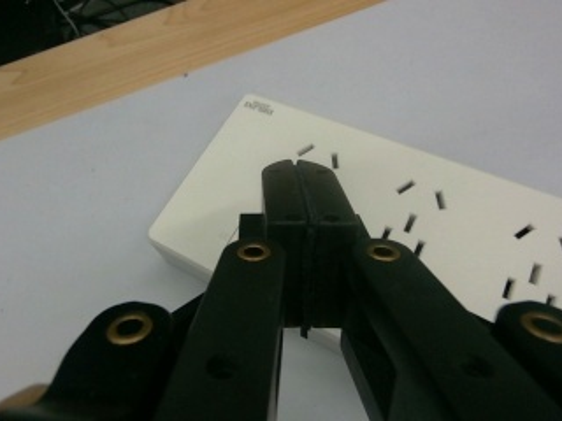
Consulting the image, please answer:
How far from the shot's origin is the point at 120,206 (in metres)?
0.19

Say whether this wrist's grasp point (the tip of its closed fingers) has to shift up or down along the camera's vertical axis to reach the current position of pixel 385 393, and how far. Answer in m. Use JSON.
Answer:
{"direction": "down", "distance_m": 0.030}

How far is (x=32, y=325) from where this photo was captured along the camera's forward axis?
0.550ft

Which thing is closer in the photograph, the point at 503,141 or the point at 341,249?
the point at 341,249

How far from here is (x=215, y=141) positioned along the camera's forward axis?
176 millimetres

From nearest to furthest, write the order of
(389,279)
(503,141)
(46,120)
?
(389,279) < (503,141) < (46,120)

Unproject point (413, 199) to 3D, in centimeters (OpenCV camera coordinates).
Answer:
(5.2, -0.5, 15.3)

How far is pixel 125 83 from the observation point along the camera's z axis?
262mm

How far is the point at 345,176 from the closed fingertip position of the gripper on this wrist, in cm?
5.5

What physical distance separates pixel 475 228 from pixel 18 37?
4.551 feet

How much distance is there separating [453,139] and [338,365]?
12.2 cm

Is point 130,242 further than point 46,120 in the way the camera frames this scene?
No

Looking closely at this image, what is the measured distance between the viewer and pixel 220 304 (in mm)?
63

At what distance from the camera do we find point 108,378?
0.05 metres

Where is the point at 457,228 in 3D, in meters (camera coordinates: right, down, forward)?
(0.066, 0.007, 0.146)

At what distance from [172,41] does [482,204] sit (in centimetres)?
23.6

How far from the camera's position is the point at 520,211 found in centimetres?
14.6

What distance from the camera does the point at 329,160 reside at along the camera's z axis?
0.541 feet

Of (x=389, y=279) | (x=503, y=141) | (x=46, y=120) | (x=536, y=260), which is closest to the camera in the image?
(x=389, y=279)

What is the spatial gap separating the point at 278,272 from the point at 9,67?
1.059 ft

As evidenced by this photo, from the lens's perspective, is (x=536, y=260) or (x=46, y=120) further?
(x=46, y=120)

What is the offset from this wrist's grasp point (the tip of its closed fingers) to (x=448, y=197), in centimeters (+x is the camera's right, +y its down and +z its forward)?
(6.0, -0.7, 4.0)

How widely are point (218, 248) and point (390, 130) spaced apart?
108 millimetres

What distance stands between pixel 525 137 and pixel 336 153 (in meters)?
0.10

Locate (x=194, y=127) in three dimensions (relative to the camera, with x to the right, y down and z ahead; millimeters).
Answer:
(-49, -47, 211)

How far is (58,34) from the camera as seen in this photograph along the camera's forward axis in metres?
1.27

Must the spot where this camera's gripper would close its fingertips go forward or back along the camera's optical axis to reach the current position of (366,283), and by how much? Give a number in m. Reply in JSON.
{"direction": "back", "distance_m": 0.041}
